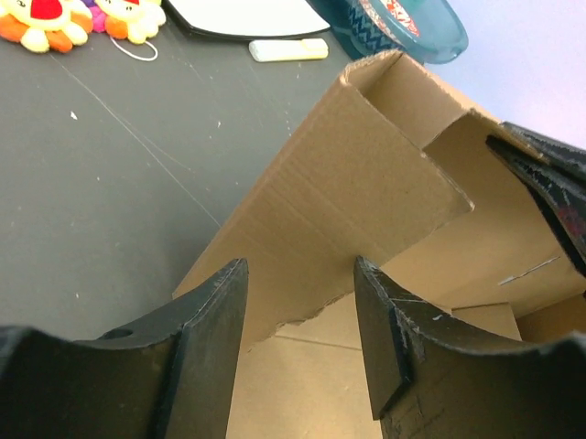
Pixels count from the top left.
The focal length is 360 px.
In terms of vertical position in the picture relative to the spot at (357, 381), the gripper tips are further up.
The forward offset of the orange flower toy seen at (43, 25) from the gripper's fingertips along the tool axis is 18.2 cm.
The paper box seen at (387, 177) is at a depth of 12.3 cm.
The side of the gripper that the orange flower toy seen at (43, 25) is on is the left.
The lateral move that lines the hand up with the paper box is 3.0 cm to the right.
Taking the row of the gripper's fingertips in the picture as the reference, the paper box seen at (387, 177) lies above it.
